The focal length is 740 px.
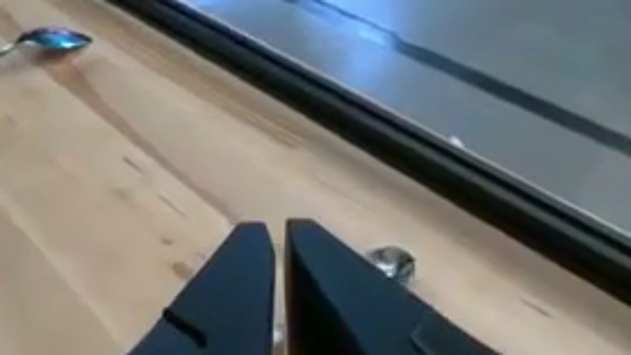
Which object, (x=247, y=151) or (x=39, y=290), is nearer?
(x=39, y=290)

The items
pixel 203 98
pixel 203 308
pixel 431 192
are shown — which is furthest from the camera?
pixel 203 98

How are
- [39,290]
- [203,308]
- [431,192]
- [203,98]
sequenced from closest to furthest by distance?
[203,308] → [39,290] → [431,192] → [203,98]

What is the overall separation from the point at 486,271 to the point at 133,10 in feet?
1.176

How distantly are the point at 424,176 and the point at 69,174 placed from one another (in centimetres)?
20.3

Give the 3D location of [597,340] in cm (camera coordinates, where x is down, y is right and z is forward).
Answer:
(6.9, 11.9, 34.3)

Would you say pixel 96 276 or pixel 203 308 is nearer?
pixel 203 308

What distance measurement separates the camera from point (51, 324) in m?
0.337

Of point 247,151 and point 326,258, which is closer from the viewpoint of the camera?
point 326,258

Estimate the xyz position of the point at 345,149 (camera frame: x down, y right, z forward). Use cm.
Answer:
(-1.7, 1.6, 44.4)

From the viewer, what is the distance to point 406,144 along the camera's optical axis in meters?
0.425

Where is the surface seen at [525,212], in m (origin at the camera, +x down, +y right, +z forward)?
(0.017, 0.101, 0.385)

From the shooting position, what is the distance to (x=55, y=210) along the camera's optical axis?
0.396 m

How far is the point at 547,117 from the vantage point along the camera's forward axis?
1.988 meters

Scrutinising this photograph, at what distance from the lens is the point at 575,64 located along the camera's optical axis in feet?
7.178

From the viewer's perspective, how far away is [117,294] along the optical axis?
0.352 meters

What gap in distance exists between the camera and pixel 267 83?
0.491 m

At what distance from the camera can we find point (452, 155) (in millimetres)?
416

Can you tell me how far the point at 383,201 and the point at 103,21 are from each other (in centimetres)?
29.5

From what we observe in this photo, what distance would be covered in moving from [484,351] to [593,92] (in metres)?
2.150

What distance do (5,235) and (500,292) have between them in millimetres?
250

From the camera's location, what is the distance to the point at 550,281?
0.369 m

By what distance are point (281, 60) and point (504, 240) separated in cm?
19.2
